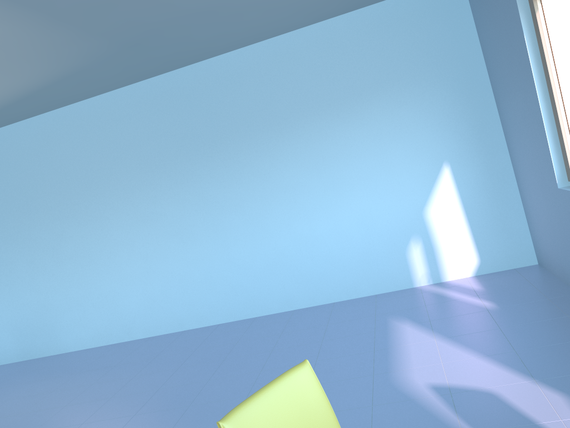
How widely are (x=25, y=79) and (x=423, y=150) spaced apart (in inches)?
131

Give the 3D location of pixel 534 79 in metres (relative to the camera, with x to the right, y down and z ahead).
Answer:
(1.55, -0.84, 3.08)

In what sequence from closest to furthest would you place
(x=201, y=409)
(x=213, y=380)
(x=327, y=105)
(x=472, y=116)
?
(x=201, y=409)
(x=213, y=380)
(x=472, y=116)
(x=327, y=105)

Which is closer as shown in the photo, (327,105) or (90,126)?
(327,105)

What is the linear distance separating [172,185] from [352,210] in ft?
5.76

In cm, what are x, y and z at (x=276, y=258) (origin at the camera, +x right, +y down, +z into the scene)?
(-8, 41, 461)

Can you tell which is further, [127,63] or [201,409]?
[127,63]

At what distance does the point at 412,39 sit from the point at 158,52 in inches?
85.8

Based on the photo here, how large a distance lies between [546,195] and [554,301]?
72 centimetres

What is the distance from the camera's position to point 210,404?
9.90 feet

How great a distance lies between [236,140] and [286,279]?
1385mm

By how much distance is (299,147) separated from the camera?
14.8 feet

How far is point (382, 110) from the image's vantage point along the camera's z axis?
4353 mm

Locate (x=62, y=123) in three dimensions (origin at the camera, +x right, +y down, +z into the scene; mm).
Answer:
(-2292, -930, 5074)

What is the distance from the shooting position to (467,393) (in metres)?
2.37

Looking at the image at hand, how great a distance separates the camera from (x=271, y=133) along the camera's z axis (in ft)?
15.0

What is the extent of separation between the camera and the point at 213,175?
185 inches

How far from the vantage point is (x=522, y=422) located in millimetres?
2032

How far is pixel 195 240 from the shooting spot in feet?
15.7

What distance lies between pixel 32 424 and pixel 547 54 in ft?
13.7

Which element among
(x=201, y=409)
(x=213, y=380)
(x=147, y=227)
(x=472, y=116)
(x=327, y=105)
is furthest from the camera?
(x=147, y=227)

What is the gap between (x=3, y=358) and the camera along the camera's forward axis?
18.2ft
